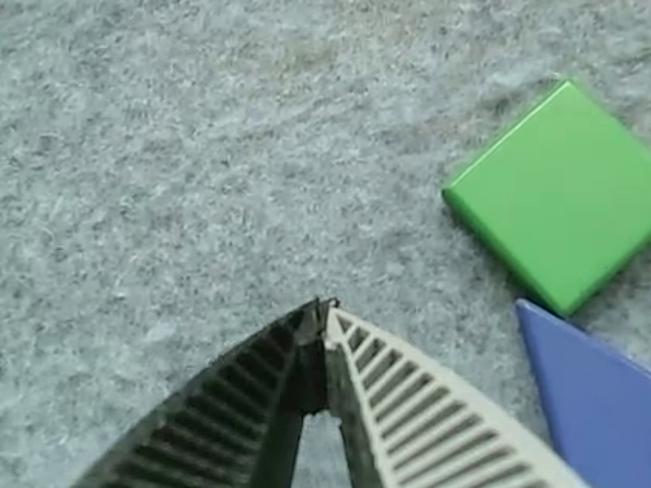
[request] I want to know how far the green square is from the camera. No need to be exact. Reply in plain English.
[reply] Close to 5 inches.
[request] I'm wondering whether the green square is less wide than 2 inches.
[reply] yes
